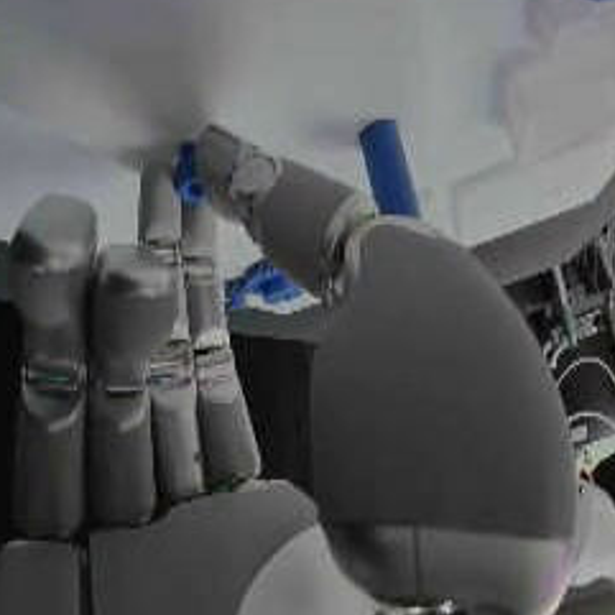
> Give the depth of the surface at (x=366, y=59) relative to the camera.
~4.4 inches
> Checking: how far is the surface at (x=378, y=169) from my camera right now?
~5.0 inches
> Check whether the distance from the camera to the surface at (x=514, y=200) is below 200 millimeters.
No
